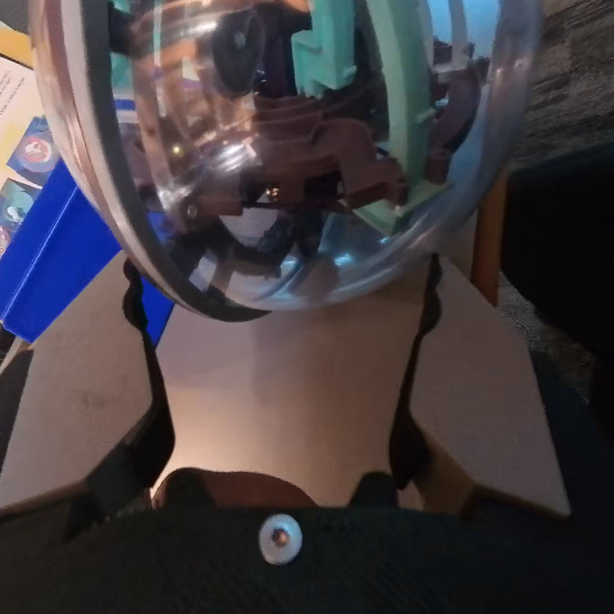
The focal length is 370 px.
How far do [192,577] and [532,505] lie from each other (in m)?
0.051

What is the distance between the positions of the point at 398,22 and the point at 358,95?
15mm

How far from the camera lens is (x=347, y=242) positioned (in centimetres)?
9.9

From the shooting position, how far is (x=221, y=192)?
8.3 centimetres

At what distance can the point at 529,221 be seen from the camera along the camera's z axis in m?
0.326

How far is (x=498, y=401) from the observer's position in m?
0.077

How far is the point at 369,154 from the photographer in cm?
8.0

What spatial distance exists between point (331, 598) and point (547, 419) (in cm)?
5.2

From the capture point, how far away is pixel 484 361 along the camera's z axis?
0.281 ft

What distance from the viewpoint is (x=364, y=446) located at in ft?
0.499

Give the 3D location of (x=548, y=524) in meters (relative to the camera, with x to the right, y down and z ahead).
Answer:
(0.036, 0.032, 0.060)

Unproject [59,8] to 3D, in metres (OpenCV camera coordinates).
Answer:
(-0.044, -0.053, 0.059)

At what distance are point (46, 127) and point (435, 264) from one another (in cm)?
52.1

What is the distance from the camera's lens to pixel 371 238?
0.326 ft

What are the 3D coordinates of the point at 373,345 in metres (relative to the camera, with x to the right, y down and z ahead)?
(0.028, 0.016, 0.166)

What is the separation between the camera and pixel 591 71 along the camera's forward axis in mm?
960

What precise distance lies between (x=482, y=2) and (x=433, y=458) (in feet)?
0.325
